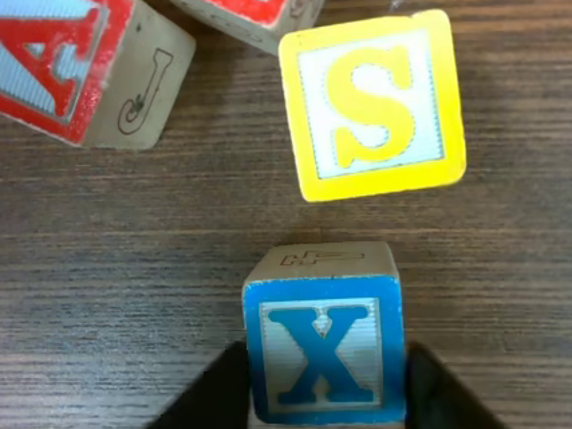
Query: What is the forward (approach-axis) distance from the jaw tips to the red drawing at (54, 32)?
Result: 1.1 centimetres.
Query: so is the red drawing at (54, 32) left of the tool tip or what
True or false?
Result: True.
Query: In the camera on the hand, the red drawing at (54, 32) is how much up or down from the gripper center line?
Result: Up by 6.7 centimetres.
